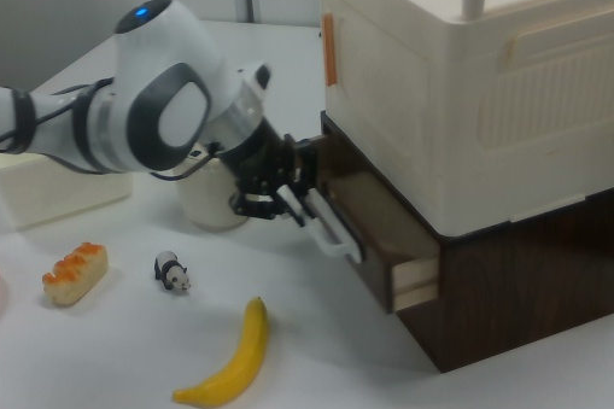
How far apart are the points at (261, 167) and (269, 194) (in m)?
0.060
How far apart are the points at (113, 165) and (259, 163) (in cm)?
18.1
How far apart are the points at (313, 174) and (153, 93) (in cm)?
27.7
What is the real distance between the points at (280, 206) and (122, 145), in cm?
27.4
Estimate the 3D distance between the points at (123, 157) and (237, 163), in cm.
16.5
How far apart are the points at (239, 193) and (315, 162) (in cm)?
10.2
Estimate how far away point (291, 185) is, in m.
0.903
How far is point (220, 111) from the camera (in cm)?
79.6
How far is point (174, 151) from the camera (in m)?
0.725
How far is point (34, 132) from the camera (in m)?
0.747
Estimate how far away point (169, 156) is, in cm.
72.6
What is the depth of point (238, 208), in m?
0.900
